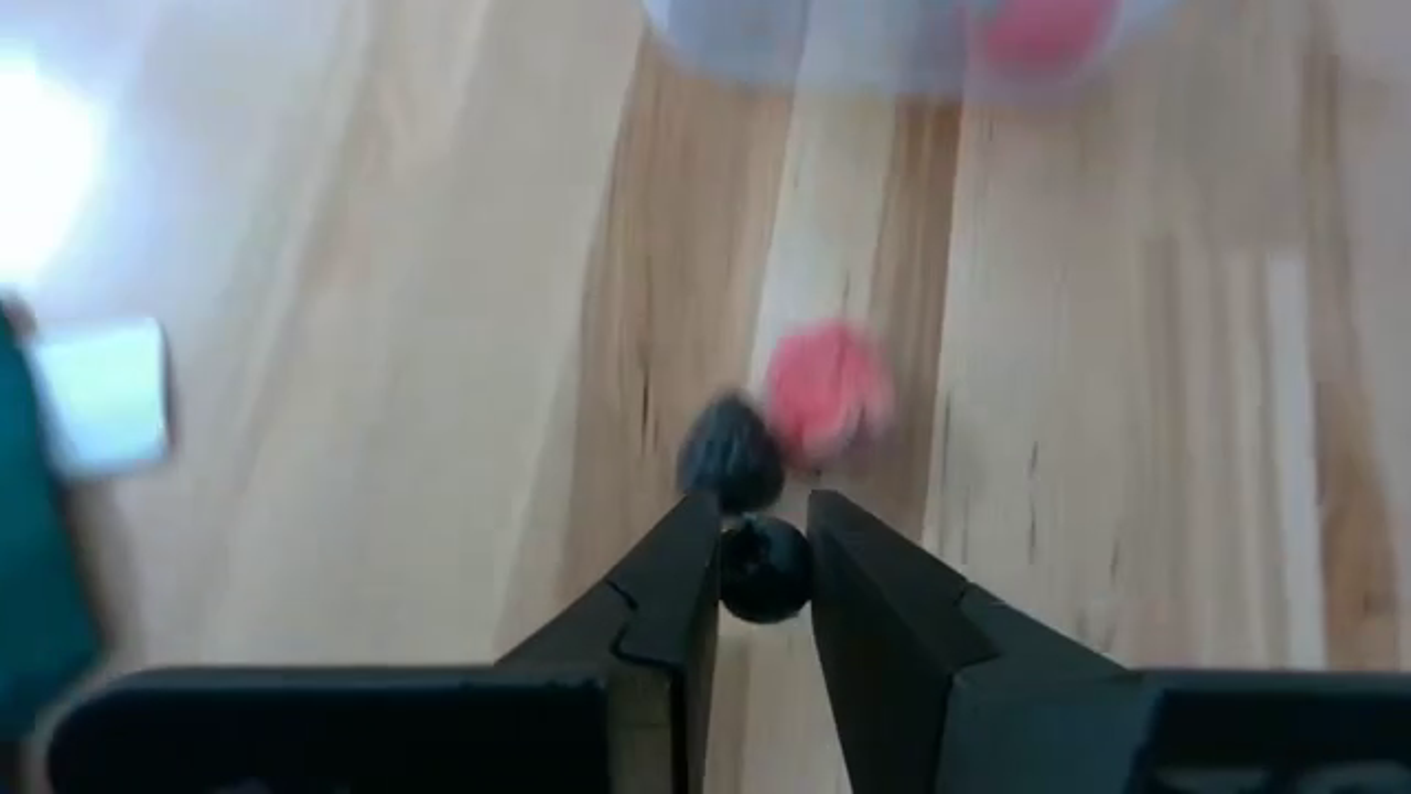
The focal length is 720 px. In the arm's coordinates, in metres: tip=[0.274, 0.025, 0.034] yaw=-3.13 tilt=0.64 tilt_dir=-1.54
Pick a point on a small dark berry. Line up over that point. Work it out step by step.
Small dark berry: pixel (766, 572)
Where the gripper would land: (777, 529)
Gap right in the picture ≈ -0.002 m
Gap up in the picture ≈ -0.007 m
Picture right, in the arm's axes = (cos(yaw), sin(yaw)) = (cos(-3.13), sin(-3.13)) = (-1.000, -0.012)
Picture up, in the arm's axes = (-sin(yaw), cos(yaw)) = (0.012, -1.000)
Move = gap right · picture right + gap up · picture up = -0.002 · (-1.000, -0.012) + (-0.007) · (0.012, -1.000) = (0.002, 0.007) m
New position = tip + move = (0.274, 0.025) + (0.002, 0.007) = (0.276, 0.032) m
Length of the move = √(0.002² + 0.007²) = 0.007 m
Lined up before the move (within 0.02 m)? 0.007 < 0.02, so yes
